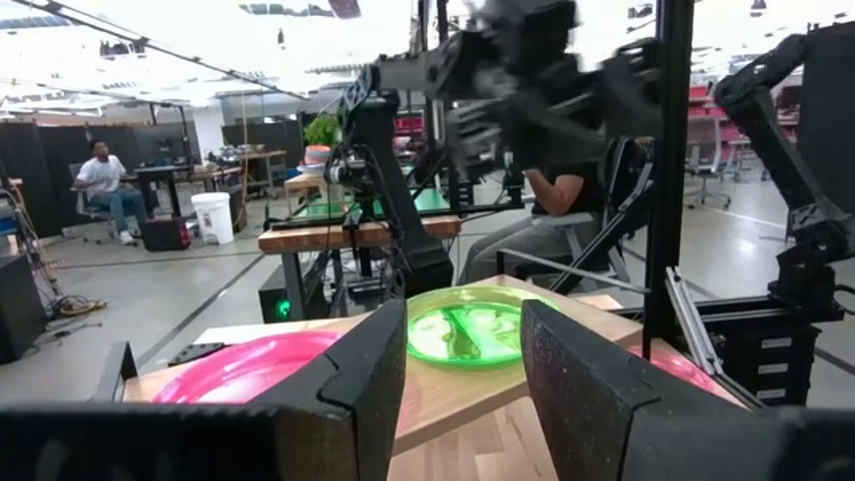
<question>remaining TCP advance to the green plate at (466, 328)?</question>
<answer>0.246 m</answer>
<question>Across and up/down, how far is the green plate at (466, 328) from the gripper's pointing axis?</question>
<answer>right by 0.022 m and down by 0.150 m</answer>
